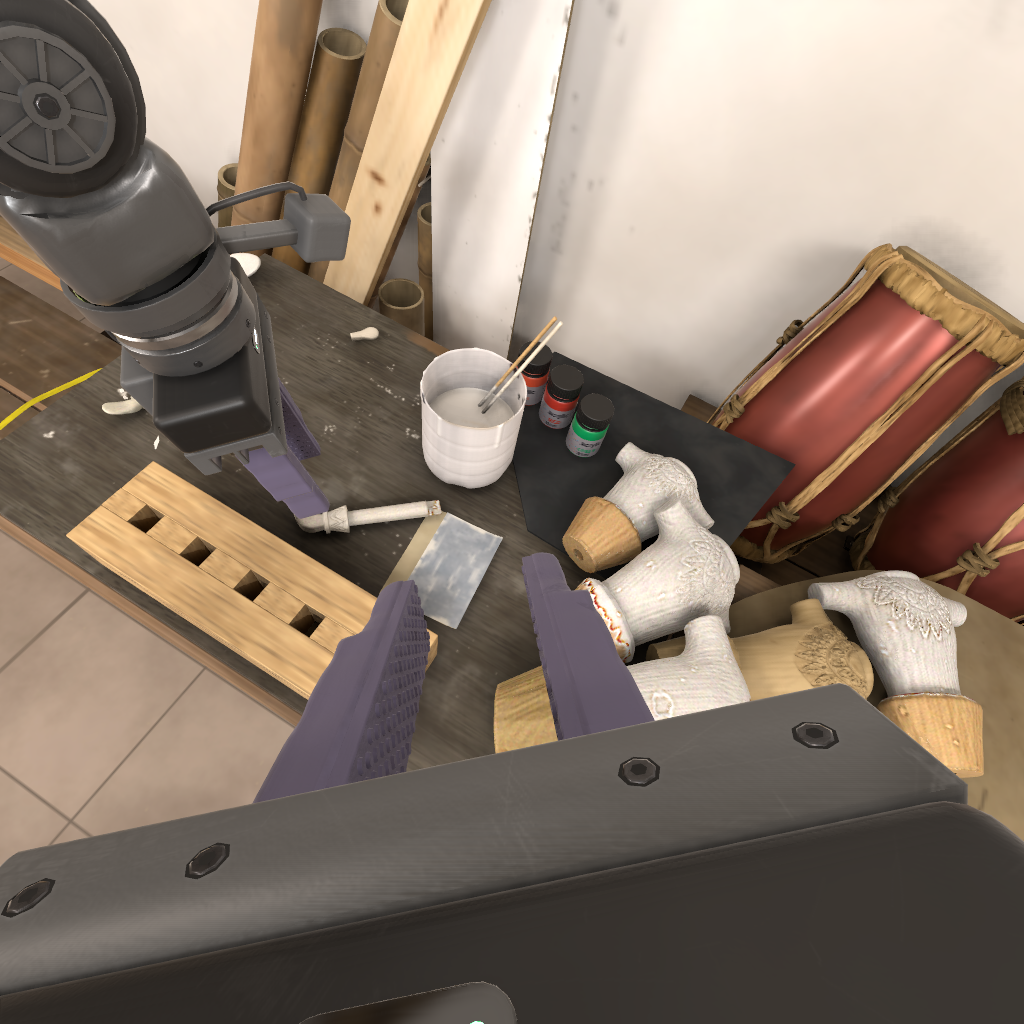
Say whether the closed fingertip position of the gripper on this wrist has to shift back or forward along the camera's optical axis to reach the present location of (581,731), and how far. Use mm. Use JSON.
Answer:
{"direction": "back", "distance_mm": 93}

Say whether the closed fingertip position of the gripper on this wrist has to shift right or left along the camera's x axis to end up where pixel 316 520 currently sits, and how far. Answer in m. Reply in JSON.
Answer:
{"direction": "left", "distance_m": 0.155}

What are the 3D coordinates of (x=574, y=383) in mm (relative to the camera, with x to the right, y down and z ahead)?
(59, -122, 525)

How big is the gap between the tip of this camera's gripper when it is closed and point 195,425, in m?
0.18

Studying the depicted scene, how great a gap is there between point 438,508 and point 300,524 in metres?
0.12

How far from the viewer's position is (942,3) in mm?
488

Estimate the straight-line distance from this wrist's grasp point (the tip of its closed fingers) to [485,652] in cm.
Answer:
28.3

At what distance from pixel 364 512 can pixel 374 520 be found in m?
0.01

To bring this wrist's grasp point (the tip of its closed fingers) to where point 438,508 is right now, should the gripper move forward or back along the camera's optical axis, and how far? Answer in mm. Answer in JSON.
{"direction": "forward", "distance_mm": 321}

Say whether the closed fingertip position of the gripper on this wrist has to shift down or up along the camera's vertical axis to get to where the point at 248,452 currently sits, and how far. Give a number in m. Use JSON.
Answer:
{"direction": "up", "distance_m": 0.063}

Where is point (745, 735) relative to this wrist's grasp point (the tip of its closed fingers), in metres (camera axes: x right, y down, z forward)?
(0.040, -0.003, -0.117)

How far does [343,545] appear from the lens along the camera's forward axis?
1.582ft

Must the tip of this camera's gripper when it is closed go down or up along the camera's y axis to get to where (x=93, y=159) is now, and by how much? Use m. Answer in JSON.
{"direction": "up", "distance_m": 0.148}

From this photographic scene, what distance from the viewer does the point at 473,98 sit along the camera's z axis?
66.7 cm

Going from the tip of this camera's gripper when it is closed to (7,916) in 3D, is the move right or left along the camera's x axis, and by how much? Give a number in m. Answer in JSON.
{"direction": "left", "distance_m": 0.043}

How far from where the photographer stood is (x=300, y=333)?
59.5cm

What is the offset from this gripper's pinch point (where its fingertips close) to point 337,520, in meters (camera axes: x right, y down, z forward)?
(-0.138, -0.022, 0.292)

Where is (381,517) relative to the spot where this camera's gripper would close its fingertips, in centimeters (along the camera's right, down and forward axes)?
(-10.3, -2.5, 30.3)

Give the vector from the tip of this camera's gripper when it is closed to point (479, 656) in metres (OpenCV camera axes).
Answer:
(-0.014, 0.088, 0.268)
